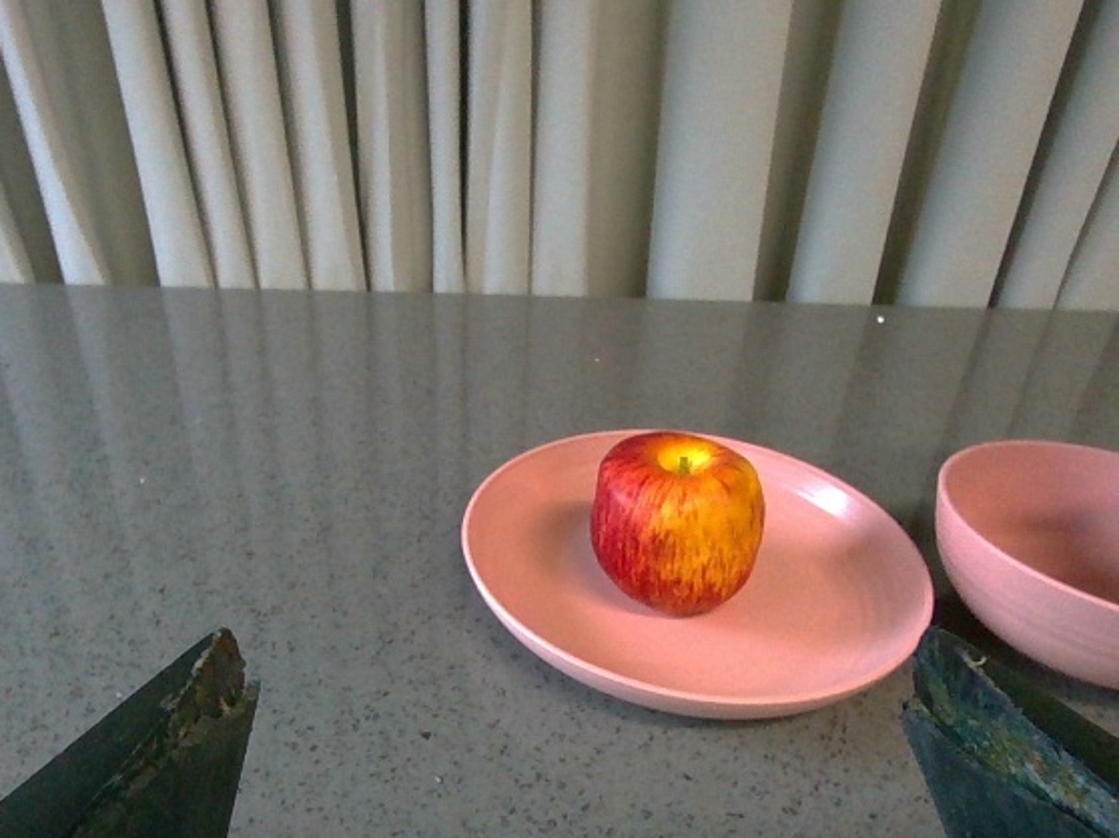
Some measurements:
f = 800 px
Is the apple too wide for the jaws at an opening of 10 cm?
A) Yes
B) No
B)
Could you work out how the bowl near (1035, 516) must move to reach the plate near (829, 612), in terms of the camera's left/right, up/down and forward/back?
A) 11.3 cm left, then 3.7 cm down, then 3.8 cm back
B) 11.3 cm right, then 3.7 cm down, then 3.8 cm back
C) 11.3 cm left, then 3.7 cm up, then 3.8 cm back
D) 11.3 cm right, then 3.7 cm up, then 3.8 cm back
A)
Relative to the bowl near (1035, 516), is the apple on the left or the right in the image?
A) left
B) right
A)
